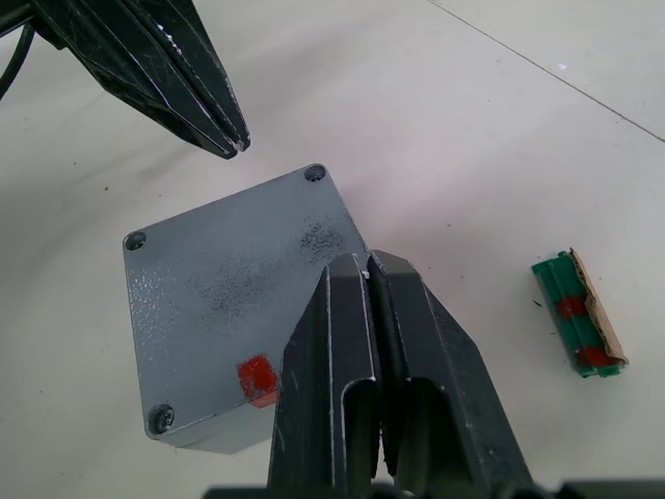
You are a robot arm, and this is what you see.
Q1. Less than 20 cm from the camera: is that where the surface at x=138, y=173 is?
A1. no

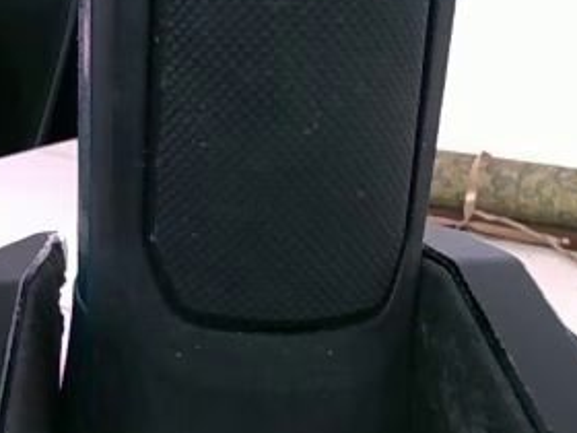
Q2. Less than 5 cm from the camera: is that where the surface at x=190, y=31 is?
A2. no

